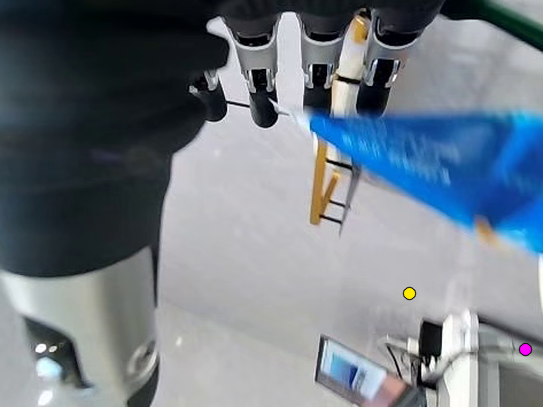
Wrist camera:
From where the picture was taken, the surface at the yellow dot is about 31.4 in away.
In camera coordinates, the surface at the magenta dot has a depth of 27.6 in.
